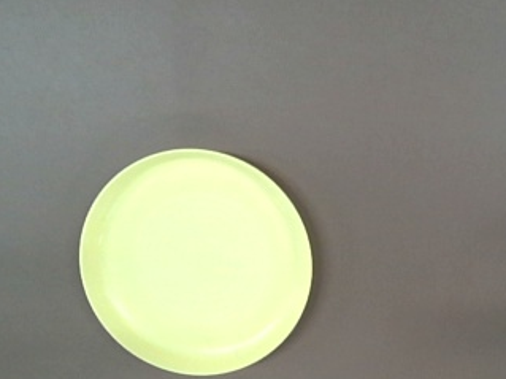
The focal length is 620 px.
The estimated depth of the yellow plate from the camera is 500mm.
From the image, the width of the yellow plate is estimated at 187mm.
